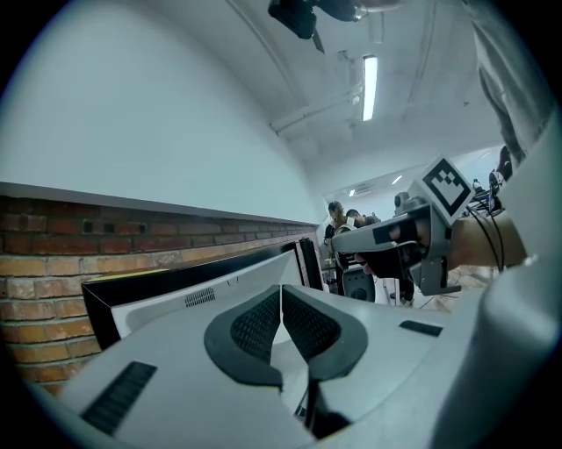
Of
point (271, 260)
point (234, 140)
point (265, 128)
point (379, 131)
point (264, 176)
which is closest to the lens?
point (271, 260)

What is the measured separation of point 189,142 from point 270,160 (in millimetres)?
882

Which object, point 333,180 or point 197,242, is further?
point 333,180

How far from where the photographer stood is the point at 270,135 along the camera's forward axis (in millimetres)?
1453

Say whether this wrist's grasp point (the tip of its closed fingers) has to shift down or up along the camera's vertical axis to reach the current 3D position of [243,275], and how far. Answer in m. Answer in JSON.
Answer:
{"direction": "down", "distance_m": 0.126}

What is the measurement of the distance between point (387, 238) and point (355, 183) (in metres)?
3.20

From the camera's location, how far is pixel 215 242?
618mm

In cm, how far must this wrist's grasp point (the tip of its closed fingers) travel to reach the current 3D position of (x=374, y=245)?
10.8

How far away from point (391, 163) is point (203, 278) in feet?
12.34

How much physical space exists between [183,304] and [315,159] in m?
3.48

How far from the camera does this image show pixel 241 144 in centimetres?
82.4

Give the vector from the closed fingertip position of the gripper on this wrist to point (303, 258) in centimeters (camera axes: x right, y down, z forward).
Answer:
(5.5, 4.6, 26.3)

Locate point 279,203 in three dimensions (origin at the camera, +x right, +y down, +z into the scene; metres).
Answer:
(-0.017, -0.189, 1.172)

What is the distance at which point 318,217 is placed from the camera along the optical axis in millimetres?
3041

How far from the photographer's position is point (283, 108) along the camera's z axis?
1595 millimetres

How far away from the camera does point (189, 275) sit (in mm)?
118

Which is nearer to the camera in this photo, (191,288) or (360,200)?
(191,288)

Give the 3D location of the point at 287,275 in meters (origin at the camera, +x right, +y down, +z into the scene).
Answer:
(0.017, 0.151, 0.370)

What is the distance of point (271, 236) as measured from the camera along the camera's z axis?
1.15 metres

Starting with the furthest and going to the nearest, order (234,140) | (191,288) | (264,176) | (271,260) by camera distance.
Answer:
(264,176)
(234,140)
(271,260)
(191,288)

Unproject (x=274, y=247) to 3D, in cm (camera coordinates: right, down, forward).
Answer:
(-1.6, 5.2, 28.8)

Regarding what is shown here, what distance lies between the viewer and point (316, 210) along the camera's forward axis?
3.06 m

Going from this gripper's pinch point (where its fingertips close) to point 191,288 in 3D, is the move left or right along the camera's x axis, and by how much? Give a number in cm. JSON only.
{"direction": "left", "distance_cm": 10.3}

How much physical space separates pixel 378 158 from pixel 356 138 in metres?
0.70

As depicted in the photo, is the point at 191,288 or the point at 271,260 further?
the point at 271,260

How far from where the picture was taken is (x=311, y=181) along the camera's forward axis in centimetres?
310.6

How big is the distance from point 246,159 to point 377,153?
3.21 meters
